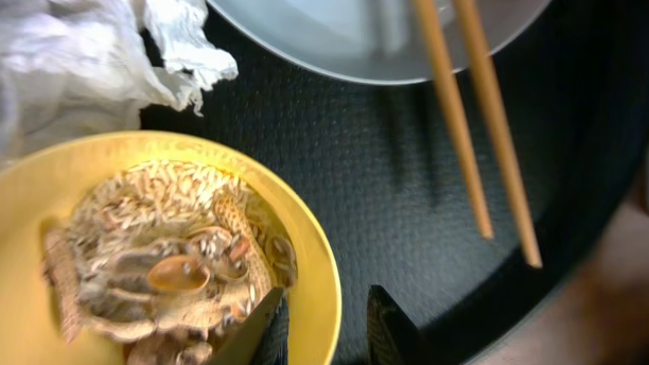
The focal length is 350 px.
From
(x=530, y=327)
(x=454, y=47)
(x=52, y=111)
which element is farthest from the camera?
(x=530, y=327)

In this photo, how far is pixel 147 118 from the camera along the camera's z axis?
0.140 meters

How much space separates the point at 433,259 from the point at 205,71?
14.0 centimetres

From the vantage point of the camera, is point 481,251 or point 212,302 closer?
point 212,302

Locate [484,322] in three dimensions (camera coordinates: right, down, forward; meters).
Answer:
(0.087, 0.076, 0.186)

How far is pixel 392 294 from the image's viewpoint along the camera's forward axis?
179mm

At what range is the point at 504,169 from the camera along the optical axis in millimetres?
144

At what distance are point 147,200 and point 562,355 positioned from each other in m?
0.260

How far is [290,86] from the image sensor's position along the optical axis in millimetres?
150

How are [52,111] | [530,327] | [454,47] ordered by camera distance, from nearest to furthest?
[52,111]
[454,47]
[530,327]

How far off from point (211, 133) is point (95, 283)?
71 mm

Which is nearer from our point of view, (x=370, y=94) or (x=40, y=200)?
(x=40, y=200)

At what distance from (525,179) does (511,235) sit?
3.1 centimetres

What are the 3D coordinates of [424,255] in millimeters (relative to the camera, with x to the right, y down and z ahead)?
(52, 38, 179)

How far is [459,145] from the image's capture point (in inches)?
5.44

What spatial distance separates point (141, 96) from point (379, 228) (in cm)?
11.6

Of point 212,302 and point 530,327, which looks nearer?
point 212,302

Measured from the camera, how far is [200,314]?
4.90 inches

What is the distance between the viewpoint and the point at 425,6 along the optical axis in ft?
0.438

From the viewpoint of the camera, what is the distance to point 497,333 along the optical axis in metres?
0.179

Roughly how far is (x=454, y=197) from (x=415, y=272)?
0.044 m

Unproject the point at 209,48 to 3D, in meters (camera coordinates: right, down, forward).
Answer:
(-0.040, -0.046, 0.119)

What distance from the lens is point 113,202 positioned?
0.419ft
